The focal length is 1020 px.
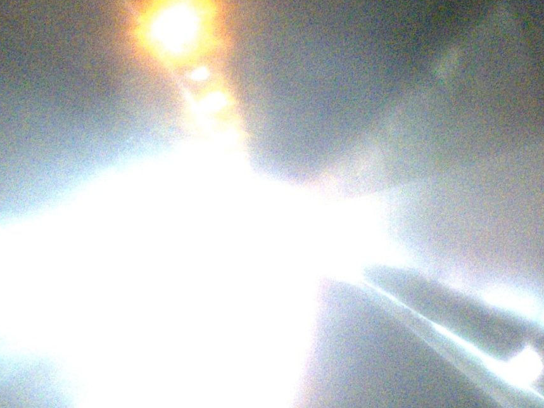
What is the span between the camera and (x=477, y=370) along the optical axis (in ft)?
35.0

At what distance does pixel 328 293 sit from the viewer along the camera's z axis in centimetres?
2961

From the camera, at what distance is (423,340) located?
1399cm

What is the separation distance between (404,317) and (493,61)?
430cm

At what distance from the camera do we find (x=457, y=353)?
12205mm

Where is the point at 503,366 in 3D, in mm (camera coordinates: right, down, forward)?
(2263, 1517, 9907)

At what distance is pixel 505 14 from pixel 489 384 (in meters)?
6.88

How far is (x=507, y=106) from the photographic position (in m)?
16.3

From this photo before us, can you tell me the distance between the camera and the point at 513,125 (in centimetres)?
1653

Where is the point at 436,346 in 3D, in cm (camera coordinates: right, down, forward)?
(213, 176, 1313)

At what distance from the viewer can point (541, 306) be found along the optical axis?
47.6 feet

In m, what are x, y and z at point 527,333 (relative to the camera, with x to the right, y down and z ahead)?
(3.22, 1.56, 12.74)

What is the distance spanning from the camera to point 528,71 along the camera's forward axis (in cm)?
1456

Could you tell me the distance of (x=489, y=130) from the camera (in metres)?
18.1
